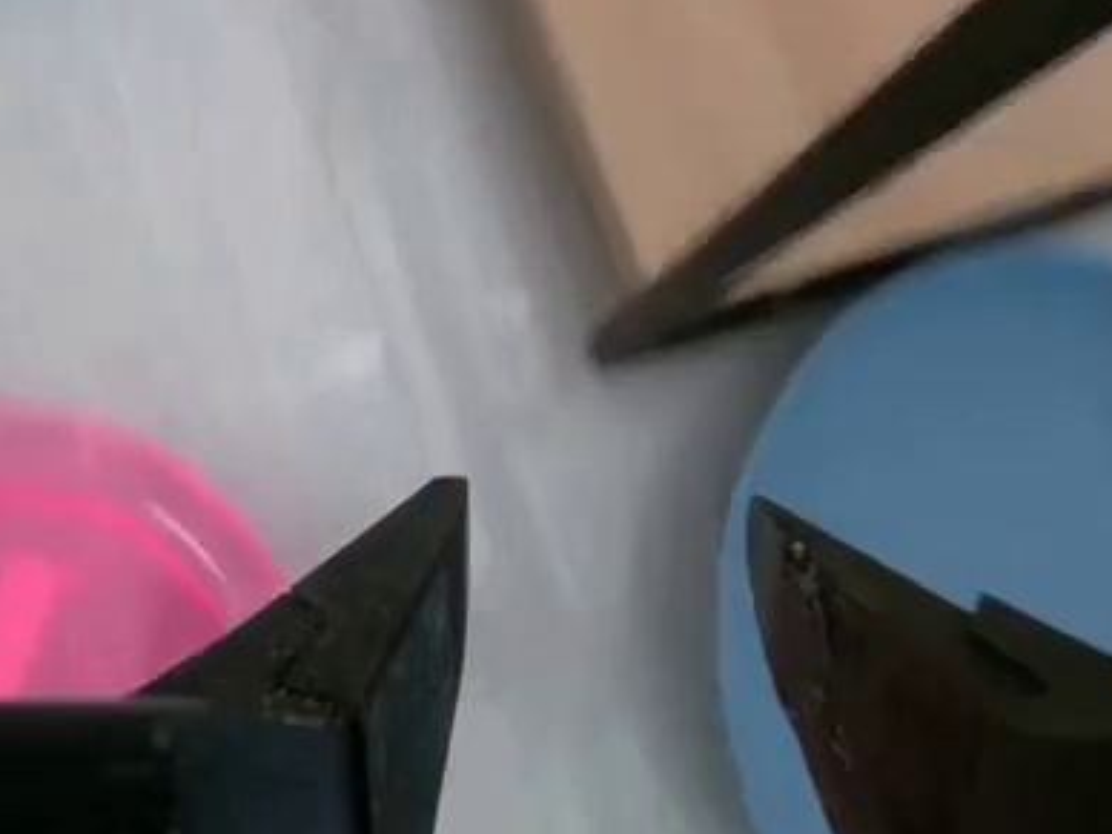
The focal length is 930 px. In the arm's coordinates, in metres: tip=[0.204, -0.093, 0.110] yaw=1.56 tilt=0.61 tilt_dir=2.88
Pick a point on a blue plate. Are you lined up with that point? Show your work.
Blue plate: pixel (1047, 434)
Going straight down, the gripper lands at: (462, 539)
Gap right in the picture ≈ 0.163 m
Gap up in the picture ≈ 0.030 m
Picture right, in the arm's axes = (cos(yaw), sin(yaw)) = (cos(1.56), sin(1.56)) = (0.011, 1.000)
Picture up, in the arm's axes = (-sin(yaw), cos(yaw)) = (-1.000, 0.011)
Move = gap right * picture right + gap up * picture up = 0.163 * (0.011, 1.000) + 0.030 * (-1.000, 0.011) = (-0.028, 0.163) m
New position = tip + move = (0.204, -0.093) + (-0.028, 0.163) = (0.176, 0.070) m
Length of the move = sqrt((-0.028)^2 + 0.163^2) = 0.165 m
Lined up (within 0.02 m)? 0.165 >= 0.02, so no
